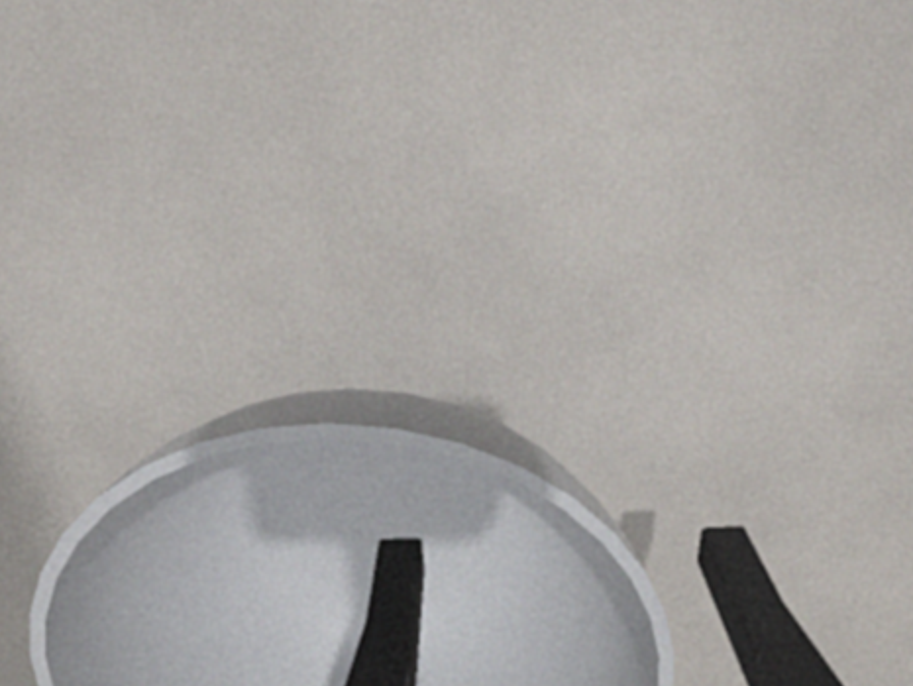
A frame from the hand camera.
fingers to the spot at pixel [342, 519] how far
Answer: 71 millimeters
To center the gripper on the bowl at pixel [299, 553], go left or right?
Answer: left
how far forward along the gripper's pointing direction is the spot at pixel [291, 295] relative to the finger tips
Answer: 45 millimeters
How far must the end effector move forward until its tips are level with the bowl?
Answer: 39 millimeters
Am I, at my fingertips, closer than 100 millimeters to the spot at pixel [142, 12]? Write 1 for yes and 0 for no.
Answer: 0
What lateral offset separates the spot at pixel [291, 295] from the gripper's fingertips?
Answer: 62 millimeters left
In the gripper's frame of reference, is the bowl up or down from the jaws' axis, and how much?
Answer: 37 millimeters down
